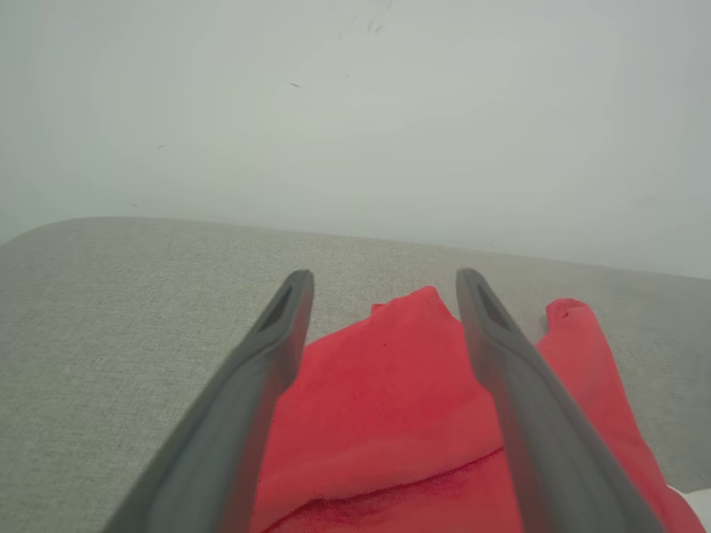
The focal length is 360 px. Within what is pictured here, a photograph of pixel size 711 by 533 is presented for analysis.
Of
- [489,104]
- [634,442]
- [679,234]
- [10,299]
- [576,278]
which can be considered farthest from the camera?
[679,234]

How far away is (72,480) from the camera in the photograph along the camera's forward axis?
20.6 centimetres

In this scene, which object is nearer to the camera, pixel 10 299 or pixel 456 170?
pixel 10 299

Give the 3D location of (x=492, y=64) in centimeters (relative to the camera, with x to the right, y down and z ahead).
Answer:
(20.6, -30.8, 51.7)

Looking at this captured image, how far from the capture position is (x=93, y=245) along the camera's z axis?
1.357 ft

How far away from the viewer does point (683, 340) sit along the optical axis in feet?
1.110

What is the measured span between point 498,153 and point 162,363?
55.0 centimetres

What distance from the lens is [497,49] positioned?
507 millimetres

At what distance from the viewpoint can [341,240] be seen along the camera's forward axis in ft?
1.550

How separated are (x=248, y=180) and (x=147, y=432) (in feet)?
1.536

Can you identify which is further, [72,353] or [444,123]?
[444,123]

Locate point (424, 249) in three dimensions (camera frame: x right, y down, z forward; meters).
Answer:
(0.090, -0.023, 0.468)

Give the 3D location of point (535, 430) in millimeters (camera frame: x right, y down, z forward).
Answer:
(30, 28, 59)

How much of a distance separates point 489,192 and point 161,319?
52.6 cm

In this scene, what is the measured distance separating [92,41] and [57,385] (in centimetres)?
52.0

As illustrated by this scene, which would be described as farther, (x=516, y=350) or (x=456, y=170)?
(x=456, y=170)

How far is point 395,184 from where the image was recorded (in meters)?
0.617

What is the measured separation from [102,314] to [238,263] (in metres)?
0.125

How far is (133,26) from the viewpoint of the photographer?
0.519 m

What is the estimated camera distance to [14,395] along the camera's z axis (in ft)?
0.808

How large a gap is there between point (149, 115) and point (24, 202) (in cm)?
29.7

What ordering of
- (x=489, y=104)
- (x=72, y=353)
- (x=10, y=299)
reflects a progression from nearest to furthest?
1. (x=72, y=353)
2. (x=10, y=299)
3. (x=489, y=104)

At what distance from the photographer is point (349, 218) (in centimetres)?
65.3
